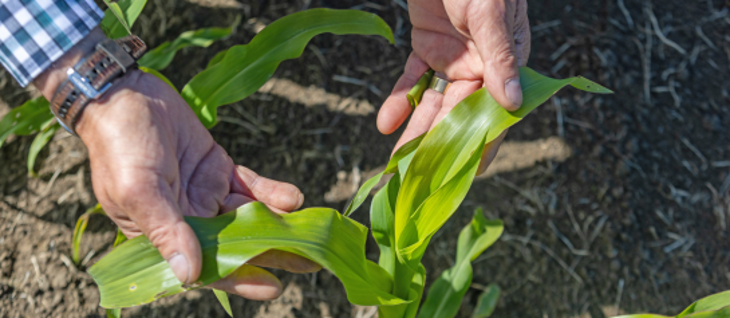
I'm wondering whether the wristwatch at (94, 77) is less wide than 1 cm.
no

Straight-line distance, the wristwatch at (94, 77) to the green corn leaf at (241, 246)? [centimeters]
The distance of the wristwatch at (94, 77) from the green corn leaf at (241, 246) is about 14.0 cm.

